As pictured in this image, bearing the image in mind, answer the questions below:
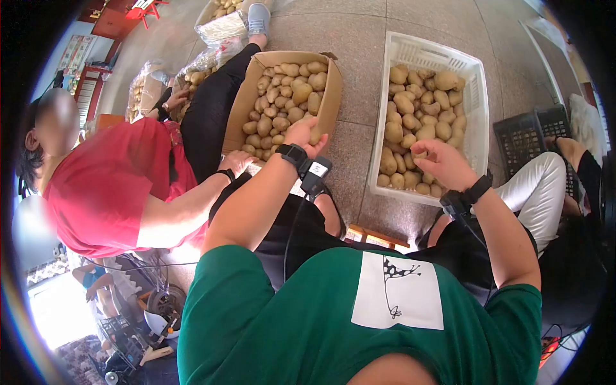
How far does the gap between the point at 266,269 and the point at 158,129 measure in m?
0.447

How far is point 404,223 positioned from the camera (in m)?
0.681

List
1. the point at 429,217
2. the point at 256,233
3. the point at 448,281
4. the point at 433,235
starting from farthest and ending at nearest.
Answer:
the point at 429,217 > the point at 433,235 > the point at 256,233 > the point at 448,281

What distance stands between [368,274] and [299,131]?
281 mm

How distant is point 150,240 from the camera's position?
0.281m

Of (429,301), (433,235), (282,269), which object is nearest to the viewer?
(429,301)

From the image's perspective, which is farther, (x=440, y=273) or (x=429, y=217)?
(x=429, y=217)

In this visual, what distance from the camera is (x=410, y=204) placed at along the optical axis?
672 millimetres

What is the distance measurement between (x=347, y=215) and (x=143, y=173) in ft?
2.140

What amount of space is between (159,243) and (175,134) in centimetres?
32.3

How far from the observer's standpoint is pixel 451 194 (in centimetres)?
28.3

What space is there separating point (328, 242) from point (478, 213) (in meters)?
0.351

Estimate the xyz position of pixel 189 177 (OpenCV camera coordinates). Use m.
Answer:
(-0.323, -0.061, 0.435)

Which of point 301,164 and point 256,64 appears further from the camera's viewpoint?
point 256,64

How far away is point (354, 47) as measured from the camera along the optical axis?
2.053 ft

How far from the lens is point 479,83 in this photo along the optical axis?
334mm

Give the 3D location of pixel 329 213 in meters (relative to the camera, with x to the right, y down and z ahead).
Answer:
(0.048, 0.043, 0.643)

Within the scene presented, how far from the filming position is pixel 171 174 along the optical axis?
1.321 feet

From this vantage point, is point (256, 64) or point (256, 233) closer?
point (256, 233)

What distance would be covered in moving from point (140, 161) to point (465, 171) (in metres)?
0.624

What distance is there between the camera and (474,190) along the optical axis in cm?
23.5

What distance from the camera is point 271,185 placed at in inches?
12.65

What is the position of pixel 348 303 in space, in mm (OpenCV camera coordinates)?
(40, 121, 207)
